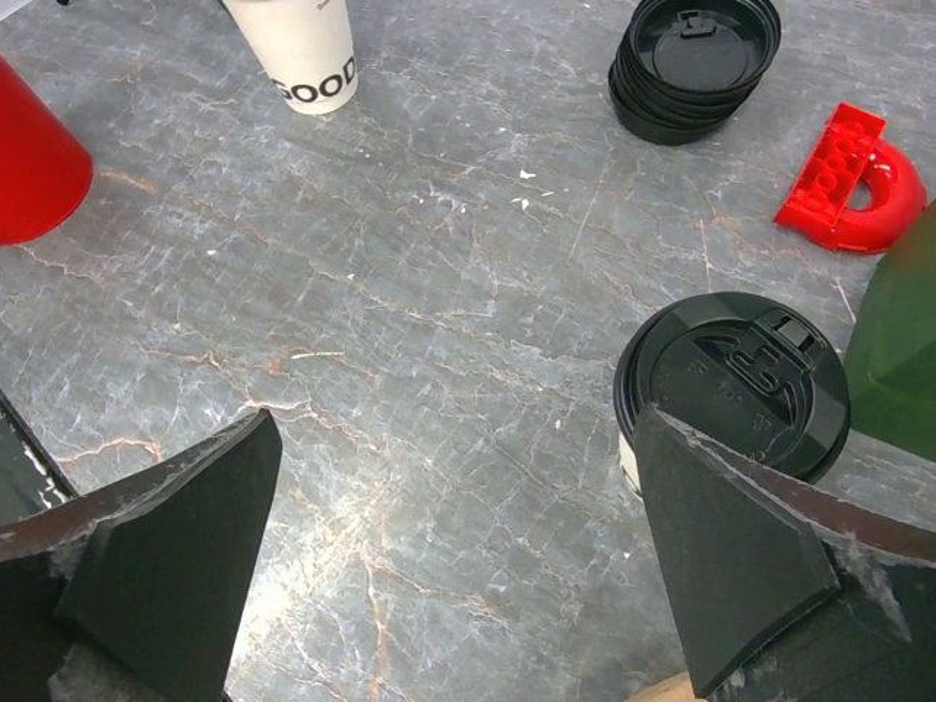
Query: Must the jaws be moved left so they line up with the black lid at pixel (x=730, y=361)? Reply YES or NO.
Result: NO
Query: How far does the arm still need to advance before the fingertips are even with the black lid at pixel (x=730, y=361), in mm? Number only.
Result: 74
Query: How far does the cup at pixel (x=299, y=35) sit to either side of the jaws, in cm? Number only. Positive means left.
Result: 10.7
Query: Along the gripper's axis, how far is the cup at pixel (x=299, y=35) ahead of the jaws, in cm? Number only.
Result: 34.7
